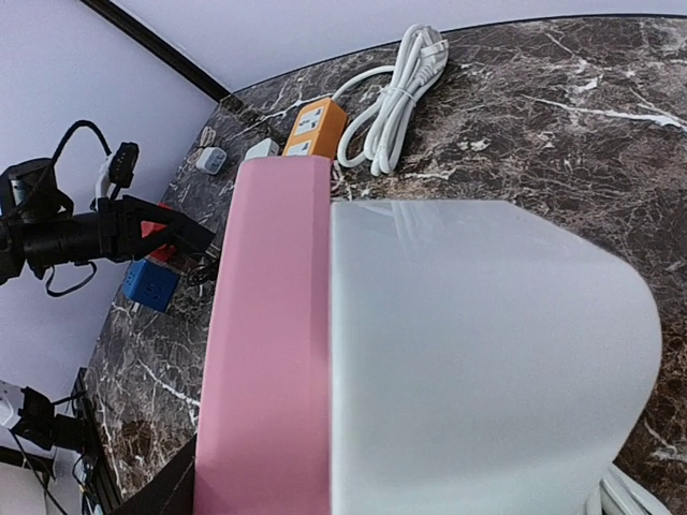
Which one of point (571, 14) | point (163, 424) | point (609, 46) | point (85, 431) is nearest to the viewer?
point (609, 46)

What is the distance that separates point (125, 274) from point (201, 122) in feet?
1.266

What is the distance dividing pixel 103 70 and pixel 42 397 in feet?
2.149

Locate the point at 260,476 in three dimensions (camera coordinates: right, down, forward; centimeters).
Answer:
(-1.5, 4.5, 6.5)

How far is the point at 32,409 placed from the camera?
43.0 centimetres

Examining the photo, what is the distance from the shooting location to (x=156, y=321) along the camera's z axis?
0.490 m

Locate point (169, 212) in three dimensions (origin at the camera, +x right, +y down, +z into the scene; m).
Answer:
(-0.191, -0.053, 0.397)

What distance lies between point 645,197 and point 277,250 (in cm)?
21.9

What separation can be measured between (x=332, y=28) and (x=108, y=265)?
0.633 metres

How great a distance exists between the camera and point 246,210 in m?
0.103

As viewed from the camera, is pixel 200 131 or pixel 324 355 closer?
pixel 324 355

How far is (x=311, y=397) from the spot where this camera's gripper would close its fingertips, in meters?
0.029

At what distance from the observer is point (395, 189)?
11.89 inches

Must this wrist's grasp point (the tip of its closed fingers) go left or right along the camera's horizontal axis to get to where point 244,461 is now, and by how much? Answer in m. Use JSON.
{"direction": "left", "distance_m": 0.019}

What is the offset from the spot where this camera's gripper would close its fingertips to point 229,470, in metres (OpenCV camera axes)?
(-0.022, -0.008, -0.028)

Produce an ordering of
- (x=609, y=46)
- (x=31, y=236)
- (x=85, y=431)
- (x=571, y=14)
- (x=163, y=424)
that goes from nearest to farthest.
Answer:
(x=609, y=46) → (x=571, y=14) → (x=31, y=236) → (x=163, y=424) → (x=85, y=431)

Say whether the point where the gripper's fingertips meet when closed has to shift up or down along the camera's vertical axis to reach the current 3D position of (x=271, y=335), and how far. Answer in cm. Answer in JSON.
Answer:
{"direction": "up", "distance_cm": 3.4}

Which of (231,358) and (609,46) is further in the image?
(609,46)

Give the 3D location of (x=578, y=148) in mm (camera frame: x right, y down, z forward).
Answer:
(169, -76, 208)

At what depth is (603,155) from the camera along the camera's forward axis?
19.4 centimetres

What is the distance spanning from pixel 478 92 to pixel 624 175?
0.503ft

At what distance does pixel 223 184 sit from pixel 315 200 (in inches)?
18.18

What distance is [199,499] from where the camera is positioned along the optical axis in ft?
0.205

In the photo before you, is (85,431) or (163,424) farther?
(85,431)

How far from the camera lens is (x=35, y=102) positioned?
524 mm

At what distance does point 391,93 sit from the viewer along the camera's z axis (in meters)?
0.302

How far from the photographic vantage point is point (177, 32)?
614mm
